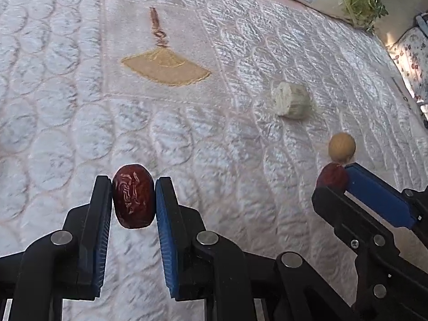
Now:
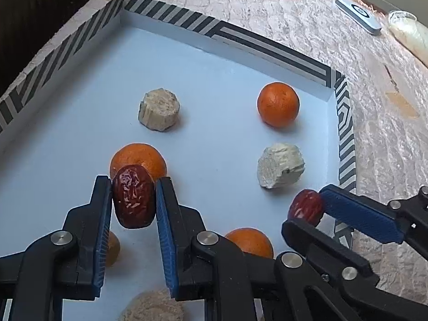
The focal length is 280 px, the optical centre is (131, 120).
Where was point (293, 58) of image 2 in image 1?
out of view
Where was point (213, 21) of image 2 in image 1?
out of view
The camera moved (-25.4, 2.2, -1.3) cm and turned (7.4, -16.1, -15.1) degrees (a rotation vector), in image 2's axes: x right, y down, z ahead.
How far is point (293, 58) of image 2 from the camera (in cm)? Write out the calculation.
Match in image 1: out of view, so can't triangulate
Depth by eye ≈ 21.1 cm
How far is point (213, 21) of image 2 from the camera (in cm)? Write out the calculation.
Match in image 1: out of view, so can't triangulate
Depth by eye ≈ 22.6 cm
